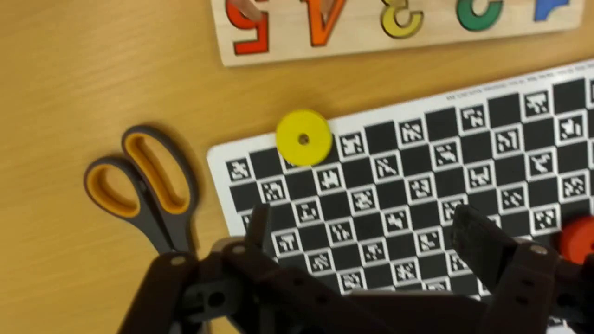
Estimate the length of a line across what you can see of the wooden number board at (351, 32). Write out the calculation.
True size ≈ 19.7 cm
Edge pixels: (216, 32), (542, 32)
Size in the image = 542 - 216 = 326 px
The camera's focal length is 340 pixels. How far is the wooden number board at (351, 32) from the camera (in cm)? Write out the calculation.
Distance from the camera = focal length × true size / size in the image = 340 × 19.7 / 326 = 20.5 cm
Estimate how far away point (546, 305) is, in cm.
8.4
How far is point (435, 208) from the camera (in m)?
0.237
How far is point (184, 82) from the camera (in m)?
0.224
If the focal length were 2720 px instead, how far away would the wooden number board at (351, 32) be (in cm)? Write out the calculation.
Distance from the camera = focal length × true size / size in the image = 2720 × 19.7 / 326 = 164.4 cm
